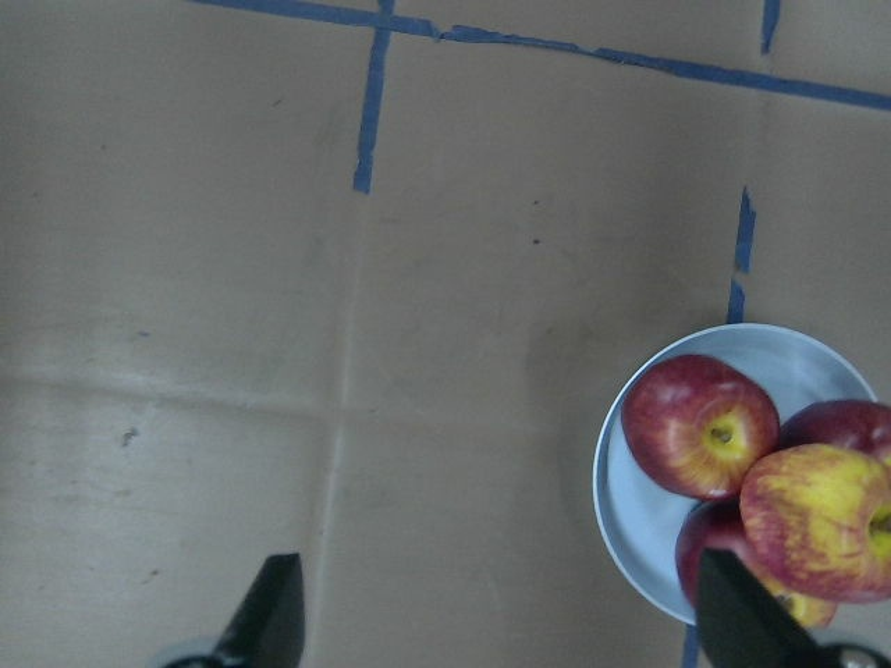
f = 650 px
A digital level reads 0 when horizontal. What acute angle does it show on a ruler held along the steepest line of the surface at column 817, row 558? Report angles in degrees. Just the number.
38
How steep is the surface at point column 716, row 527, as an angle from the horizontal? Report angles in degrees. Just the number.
76
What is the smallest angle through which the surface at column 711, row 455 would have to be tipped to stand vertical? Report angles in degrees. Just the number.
85
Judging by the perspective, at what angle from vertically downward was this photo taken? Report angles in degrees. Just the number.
2
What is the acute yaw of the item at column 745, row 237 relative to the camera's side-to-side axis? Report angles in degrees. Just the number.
84
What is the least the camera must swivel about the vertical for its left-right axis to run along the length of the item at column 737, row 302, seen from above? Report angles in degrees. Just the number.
90
